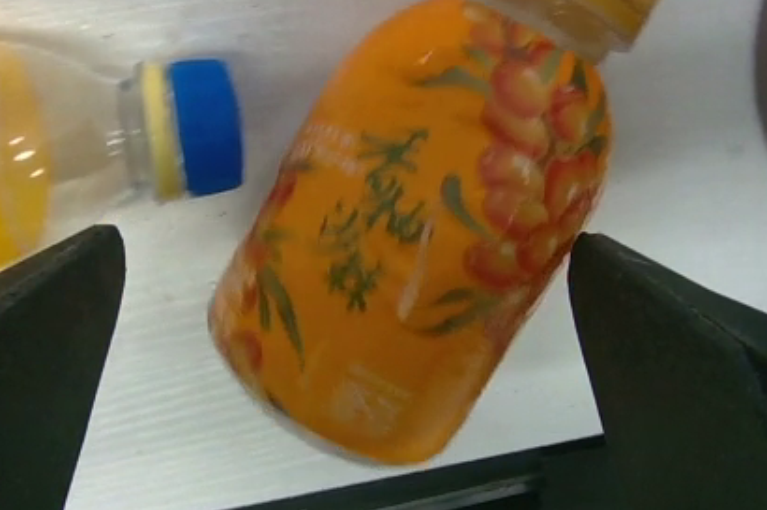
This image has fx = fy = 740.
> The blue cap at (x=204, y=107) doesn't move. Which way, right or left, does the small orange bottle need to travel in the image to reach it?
left
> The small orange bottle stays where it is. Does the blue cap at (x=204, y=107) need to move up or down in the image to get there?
down
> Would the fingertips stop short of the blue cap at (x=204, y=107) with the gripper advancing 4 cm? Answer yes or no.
No.
